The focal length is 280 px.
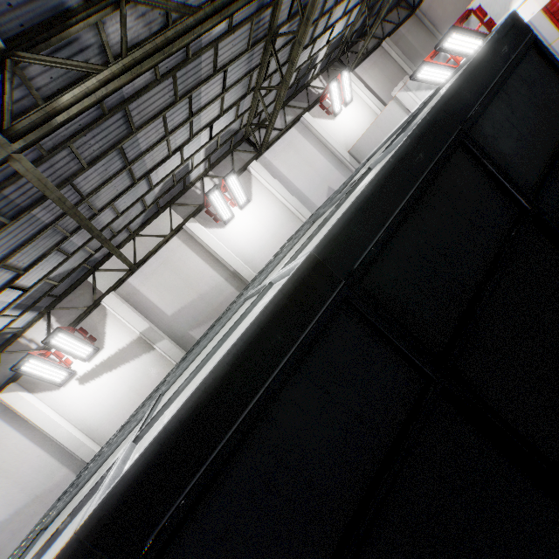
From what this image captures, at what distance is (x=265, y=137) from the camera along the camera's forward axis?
12.0m

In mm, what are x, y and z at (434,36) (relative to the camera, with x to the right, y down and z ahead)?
(9872, -15489, 17797)

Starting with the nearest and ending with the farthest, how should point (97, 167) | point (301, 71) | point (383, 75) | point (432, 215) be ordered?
point (432, 215)
point (97, 167)
point (301, 71)
point (383, 75)

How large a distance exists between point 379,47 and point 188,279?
1729 centimetres

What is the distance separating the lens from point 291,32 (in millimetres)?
7934

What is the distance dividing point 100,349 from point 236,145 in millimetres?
10065

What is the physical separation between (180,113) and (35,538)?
897 centimetres

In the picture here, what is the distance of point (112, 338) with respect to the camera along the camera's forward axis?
33.1ft

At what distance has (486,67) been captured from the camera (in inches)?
114

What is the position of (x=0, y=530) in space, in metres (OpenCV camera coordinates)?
(-8.43, 7.59, 8.45)

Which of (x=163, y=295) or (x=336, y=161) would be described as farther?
(x=336, y=161)

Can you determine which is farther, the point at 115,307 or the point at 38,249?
the point at 115,307

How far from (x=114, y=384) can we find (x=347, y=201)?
10478 mm

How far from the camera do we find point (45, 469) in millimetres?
8977

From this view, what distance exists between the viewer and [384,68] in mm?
16109

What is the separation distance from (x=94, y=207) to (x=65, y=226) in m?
0.89

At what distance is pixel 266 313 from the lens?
1822 mm

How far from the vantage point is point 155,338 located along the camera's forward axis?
10.3 m

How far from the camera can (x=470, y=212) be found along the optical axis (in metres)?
2.55

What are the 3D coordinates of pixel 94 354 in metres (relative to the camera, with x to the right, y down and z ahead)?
(-6.53, 2.64, 9.88)

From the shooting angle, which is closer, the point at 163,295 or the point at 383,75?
the point at 163,295

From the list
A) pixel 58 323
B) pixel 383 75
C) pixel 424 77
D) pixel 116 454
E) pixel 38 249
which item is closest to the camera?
pixel 116 454

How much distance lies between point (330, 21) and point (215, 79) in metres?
7.06
